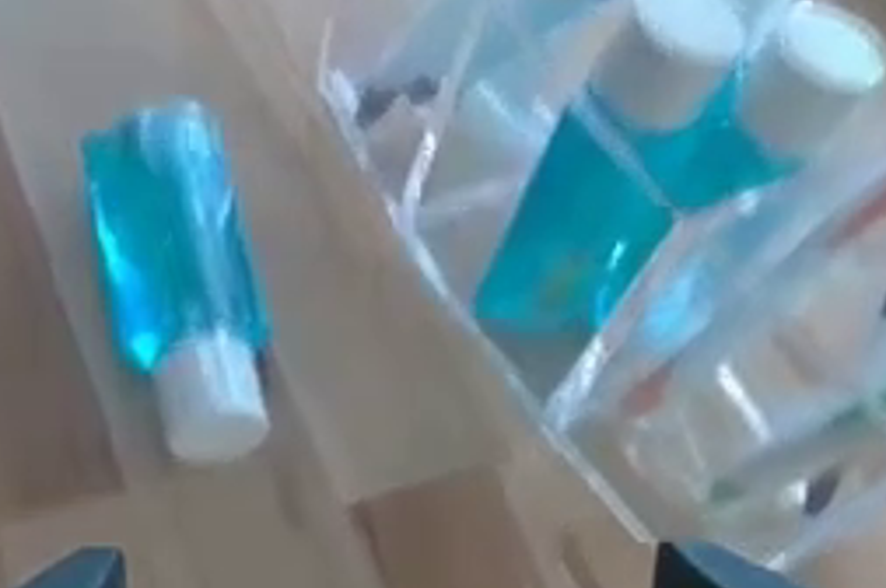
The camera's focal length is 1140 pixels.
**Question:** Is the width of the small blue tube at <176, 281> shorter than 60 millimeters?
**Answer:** yes

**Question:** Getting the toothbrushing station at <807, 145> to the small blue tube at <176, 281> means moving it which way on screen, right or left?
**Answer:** left

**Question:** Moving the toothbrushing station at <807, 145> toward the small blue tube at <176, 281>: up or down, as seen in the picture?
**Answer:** down

